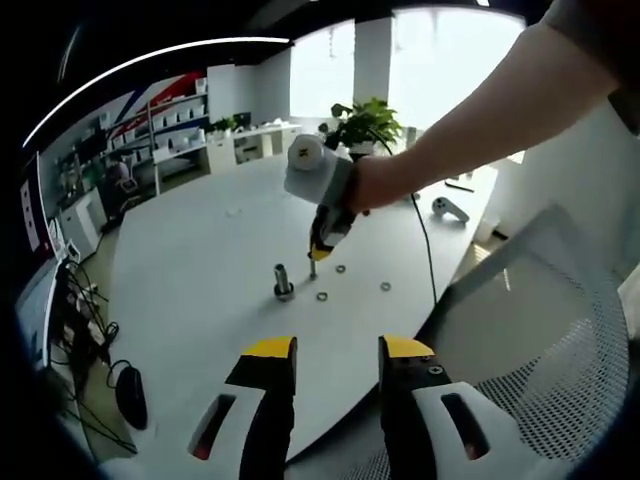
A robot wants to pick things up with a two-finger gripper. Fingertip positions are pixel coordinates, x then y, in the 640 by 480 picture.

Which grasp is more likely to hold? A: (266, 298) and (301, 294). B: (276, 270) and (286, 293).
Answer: B

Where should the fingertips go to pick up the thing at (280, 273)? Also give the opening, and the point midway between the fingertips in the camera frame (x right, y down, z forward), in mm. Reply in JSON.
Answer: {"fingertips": [[272, 283], [292, 279]], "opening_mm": 35, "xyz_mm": [-86, 60, 339]}

